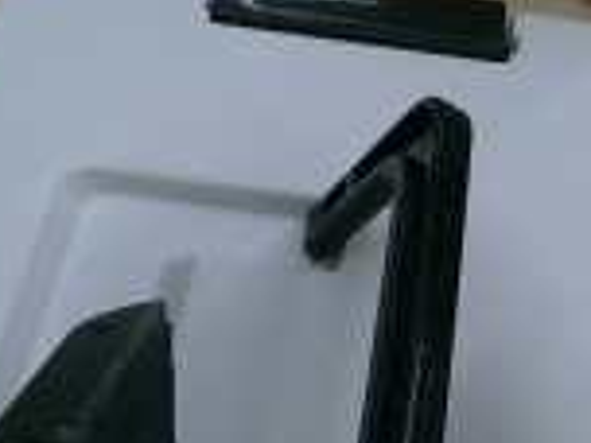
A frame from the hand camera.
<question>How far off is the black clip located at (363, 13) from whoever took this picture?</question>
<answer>19.8 cm.</answer>
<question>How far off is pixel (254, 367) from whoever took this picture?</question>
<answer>15.9 cm.</answer>
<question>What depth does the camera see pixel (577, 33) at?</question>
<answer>19.9 cm.</answer>
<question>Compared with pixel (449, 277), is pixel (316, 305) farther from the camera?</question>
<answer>Yes.</answer>
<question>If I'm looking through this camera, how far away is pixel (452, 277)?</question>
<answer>10.7 cm.</answer>
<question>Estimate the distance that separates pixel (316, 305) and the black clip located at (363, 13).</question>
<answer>7.3 cm.</answer>
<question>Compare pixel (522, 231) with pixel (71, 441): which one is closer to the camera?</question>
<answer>Pixel (71, 441).</answer>
